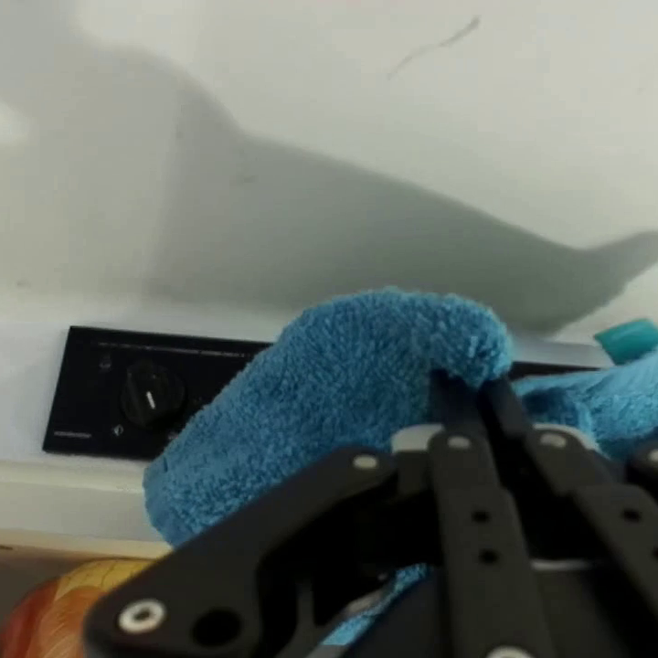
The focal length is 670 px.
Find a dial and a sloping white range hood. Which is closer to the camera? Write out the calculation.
Dial: at (153, 387), depth ≈ 25.9 cm
Sloping white range hood: at (182, 165), depth ≈ 23.1 cm
Comparison: 23.1 < 25.9
Closer: sloping white range hood
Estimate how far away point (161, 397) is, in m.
0.26
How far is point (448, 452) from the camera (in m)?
0.12
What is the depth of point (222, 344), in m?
0.27
